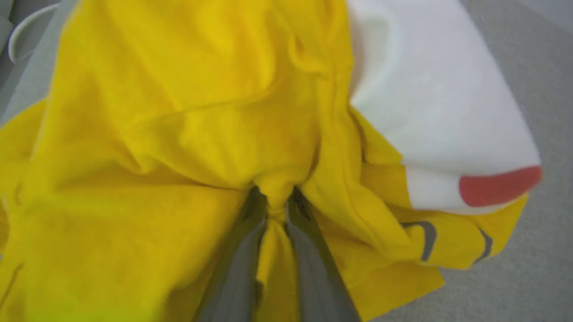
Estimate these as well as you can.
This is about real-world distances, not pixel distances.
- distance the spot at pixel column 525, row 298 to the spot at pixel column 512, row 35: 0.20 meters.
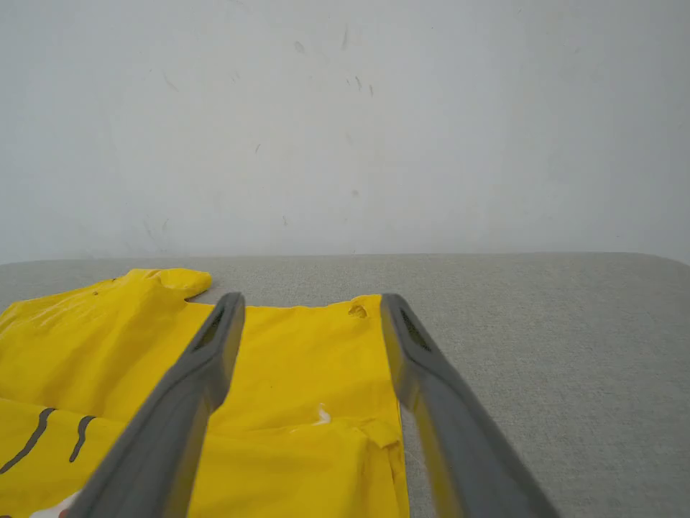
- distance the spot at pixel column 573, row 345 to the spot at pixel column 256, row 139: 0.48 meters.
